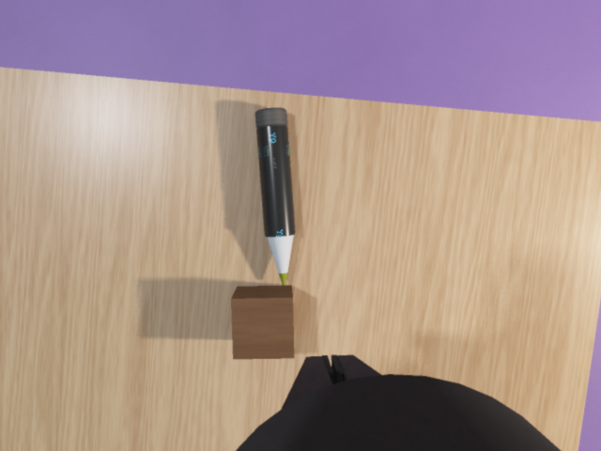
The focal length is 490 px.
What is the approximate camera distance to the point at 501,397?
29.2 cm

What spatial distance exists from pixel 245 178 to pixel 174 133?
4.8cm

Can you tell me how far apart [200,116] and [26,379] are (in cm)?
18.6

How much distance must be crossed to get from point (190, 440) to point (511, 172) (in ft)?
0.797

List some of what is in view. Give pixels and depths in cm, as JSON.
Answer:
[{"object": "marker", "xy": [276, 184], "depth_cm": 26.0}, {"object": "block", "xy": [262, 322], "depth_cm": 25.1}]

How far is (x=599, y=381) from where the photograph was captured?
293 mm

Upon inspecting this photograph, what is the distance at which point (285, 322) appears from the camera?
251mm

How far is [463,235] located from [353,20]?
0.136 m

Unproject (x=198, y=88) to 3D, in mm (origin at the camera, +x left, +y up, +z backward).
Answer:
(58, 77, -272)

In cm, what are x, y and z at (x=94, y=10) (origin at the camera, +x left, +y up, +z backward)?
(11.5, 12.0, -26.6)

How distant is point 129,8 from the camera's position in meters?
0.267

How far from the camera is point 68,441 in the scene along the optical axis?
0.935 feet

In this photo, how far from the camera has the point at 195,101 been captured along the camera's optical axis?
10.71 inches

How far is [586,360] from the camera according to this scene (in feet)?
0.957

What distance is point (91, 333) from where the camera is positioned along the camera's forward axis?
28.0cm
